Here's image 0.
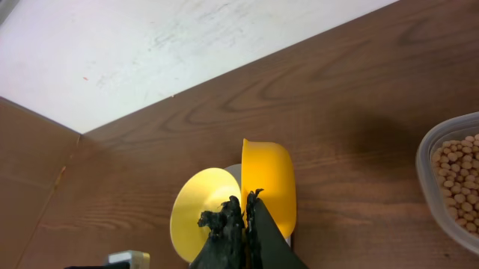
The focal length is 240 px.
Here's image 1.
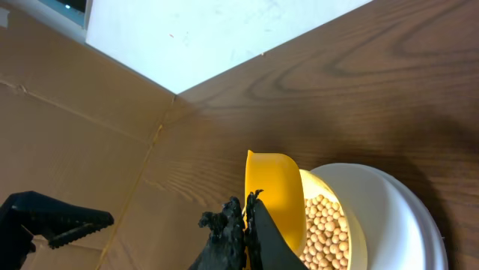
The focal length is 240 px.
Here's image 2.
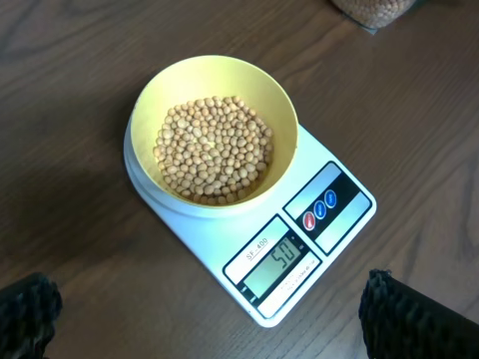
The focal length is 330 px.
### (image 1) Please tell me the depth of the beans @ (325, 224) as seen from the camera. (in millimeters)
222 millimeters

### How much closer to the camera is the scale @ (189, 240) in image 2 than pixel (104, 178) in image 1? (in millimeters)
550 millimeters

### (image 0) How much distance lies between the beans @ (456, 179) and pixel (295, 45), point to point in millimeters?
361 millimeters

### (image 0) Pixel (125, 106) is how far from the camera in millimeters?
741 millimeters

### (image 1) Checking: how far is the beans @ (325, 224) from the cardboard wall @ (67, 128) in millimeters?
828 millimeters

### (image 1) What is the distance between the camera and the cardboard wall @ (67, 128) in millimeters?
763 millimeters

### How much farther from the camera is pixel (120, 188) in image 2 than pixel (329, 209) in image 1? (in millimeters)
71 millimeters

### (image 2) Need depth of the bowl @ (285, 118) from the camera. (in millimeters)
256 millimeters

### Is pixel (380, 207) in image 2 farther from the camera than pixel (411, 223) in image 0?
Yes

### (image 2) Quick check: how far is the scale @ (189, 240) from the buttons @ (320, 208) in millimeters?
118 millimeters

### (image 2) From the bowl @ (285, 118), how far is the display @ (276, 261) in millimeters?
116 millimeters

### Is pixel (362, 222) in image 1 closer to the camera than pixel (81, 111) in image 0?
Yes

